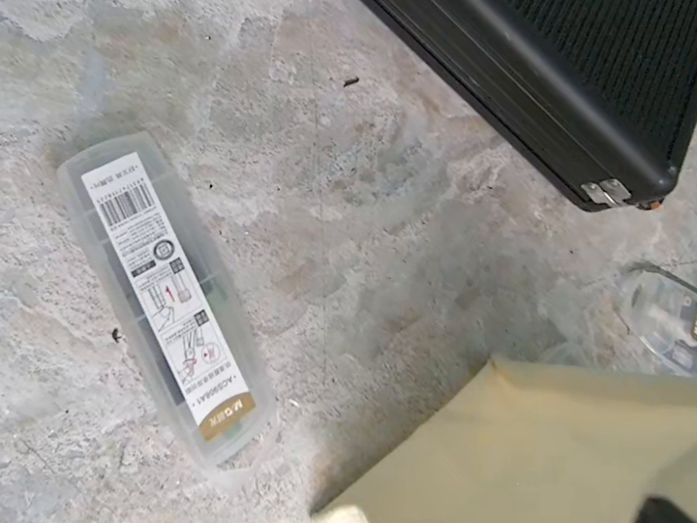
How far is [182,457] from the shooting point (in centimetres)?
28.5

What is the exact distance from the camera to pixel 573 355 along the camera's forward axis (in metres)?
0.386

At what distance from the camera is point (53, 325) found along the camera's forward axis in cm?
26.6

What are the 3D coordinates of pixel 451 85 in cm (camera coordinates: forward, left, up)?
(35.8, -5.7, 9.3)

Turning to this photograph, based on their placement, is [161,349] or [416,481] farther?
[416,481]

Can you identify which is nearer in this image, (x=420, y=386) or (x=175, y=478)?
(x=175, y=478)

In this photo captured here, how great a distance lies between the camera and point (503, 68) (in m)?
0.324

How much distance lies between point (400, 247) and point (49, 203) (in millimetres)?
169

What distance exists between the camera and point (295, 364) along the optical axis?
311mm

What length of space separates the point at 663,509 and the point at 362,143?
255mm

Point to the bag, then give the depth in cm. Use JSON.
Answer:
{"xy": [552, 494], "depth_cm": 25.1}

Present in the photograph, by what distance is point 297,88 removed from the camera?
322 mm

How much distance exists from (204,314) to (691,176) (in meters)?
0.350

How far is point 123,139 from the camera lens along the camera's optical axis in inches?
10.62

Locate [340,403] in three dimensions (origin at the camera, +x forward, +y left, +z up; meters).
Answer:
(0.319, 0.005, -0.060)

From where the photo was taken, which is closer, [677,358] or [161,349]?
[161,349]

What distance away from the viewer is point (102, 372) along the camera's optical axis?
273 mm

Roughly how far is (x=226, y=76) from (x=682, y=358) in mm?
312
